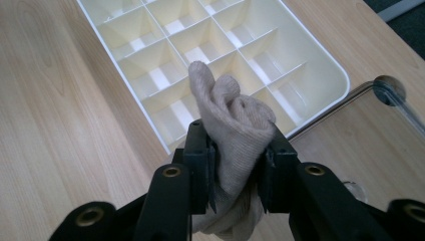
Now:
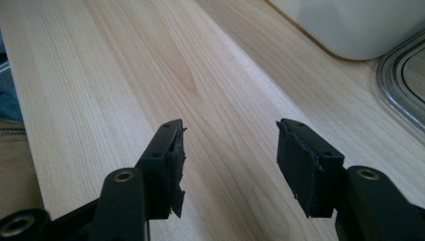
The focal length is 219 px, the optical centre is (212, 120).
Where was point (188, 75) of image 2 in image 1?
[104, 180]
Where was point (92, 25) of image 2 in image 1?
[35, 127]
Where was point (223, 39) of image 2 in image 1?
[129, 153]
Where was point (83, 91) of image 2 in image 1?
[29, 186]
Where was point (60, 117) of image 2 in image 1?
[11, 207]
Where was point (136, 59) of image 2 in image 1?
[69, 163]
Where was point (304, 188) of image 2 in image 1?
on the gripper
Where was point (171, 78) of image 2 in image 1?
[93, 181]
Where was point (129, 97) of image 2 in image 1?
[64, 194]
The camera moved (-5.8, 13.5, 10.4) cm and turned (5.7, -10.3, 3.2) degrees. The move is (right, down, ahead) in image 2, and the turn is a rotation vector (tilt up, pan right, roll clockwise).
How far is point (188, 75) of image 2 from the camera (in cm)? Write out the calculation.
In image 1: (104, 180)
Lens distortion: small
With the camera's turn undone = (104, 180) rotated by (-5.7, 10.3, -3.2) degrees = (151, 204)
Parallax in y = 204 - 75 = 129 px
Pixels from centre = 204 - 120 = 84 px
Depth = (focal length * move down - pixels from centre * move ahead) / parallax = (219 * 13.5 - 84 * 10.4) / 129 = (2956.5 - 873.6) / 129 = 2082.9 / 129 = 16.1 cm
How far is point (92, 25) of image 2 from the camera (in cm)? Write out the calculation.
In image 1: (35, 127)
Lens distortion: small
With the camera's turn undone = (35, 127) rotated by (-5.7, 10.3, -3.2) degrees = (92, 155)
Parallax in y = 155 - 25 = 130 px
Pixels from centre = 155 - 120 = 35 px
Depth = (focal length * move down - pixels from centre * move ahead) / parallax = (219 * 13.5 - 35 * 10.4) / 130 = (2956.5 - 364) / 130 = 2592.5 / 130 = 19.9 cm
